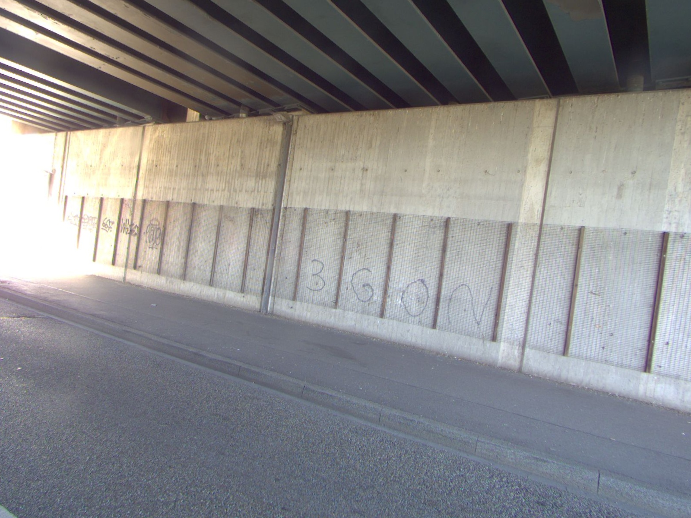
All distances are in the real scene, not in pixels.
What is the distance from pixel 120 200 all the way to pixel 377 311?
905cm

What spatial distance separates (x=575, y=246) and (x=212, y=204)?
26.7 feet

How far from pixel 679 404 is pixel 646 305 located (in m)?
1.38

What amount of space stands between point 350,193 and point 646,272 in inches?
206

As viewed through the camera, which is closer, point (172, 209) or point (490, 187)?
point (490, 187)

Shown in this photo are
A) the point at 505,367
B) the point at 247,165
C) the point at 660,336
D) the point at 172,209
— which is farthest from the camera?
the point at 172,209

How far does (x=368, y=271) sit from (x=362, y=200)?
4.76 ft

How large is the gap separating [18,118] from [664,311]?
20.7m

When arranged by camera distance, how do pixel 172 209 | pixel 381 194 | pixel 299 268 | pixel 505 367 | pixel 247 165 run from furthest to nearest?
pixel 172 209
pixel 247 165
pixel 299 268
pixel 381 194
pixel 505 367

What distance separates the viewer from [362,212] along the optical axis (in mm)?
8844

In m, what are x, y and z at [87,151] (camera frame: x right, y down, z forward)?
(-8.61, -3.45, 13.83)

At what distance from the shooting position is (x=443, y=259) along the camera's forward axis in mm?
7961

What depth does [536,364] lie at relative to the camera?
7151 millimetres

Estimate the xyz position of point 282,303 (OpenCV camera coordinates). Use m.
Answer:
(-1.46, 0.98, 9.66)

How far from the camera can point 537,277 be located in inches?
285

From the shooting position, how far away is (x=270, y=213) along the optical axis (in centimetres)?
997

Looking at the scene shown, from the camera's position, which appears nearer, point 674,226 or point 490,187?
point 674,226

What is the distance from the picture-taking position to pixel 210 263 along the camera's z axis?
10.8 meters

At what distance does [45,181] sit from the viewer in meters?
14.8

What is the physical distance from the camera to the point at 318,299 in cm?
919

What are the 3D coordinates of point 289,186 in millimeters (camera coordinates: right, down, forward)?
(-1317, -1614, 9817)

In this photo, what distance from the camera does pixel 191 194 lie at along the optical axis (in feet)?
37.2

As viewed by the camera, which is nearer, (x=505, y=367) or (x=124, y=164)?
(x=505, y=367)
